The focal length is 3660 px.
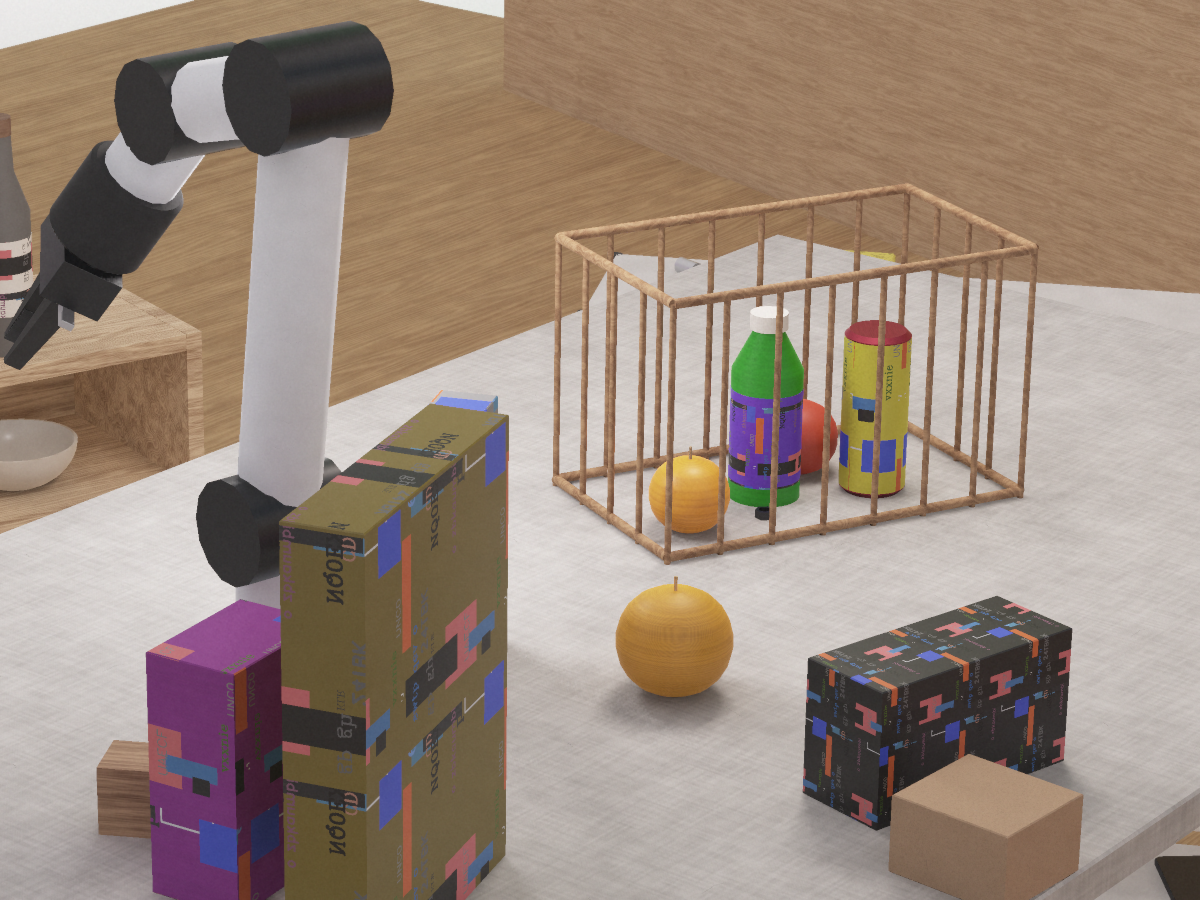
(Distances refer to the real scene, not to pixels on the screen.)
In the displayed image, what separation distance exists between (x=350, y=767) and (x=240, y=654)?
6.04 inches

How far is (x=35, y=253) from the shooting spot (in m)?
6.517

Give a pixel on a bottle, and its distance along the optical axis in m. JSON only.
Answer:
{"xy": [759, 415], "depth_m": 2.858}

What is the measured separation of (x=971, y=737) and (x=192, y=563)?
2.197 feet

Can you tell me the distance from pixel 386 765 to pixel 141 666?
0.517m

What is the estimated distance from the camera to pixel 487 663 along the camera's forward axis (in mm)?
2233

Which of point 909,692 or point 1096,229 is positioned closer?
point 909,692

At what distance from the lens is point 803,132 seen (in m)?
6.804

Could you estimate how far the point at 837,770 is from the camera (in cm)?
236.9

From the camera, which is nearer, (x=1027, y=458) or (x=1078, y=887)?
(x=1078, y=887)

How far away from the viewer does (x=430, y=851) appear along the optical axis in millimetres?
2186

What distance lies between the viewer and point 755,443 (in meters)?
2.867

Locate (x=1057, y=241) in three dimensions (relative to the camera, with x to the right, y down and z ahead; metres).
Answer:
(0.783, -0.357, 6.272)

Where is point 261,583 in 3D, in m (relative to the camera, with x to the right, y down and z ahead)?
(-0.221, 0.087, 2.391)

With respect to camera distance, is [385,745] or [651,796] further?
[651,796]

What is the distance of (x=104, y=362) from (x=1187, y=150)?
2.831 metres

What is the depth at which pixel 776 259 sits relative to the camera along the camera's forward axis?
349.3 centimetres

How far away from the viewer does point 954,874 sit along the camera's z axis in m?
2.263
